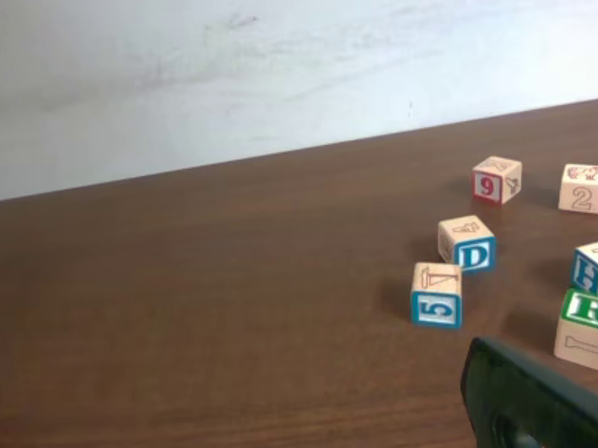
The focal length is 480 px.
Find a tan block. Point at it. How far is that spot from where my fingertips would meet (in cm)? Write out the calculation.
Where the fingertips would meet: pixel (226, 366), depth ≈ 9.5 cm
Tan block: pixel (586, 179), depth ≈ 38.0 cm
Forward = object depth - fingertip depth = 38.0 - 9.5 = 28.5 cm
Right of the fingertips ≈ 28.5 cm
Down from the fingertips ≈ -4.7 cm
Total distance = √(forward² + right² + down²) = √(28.5² + 28.5² + (-4.7)²) = 40.6 cm
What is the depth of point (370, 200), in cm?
48.1
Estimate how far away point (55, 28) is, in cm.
57.3
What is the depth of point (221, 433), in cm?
28.7
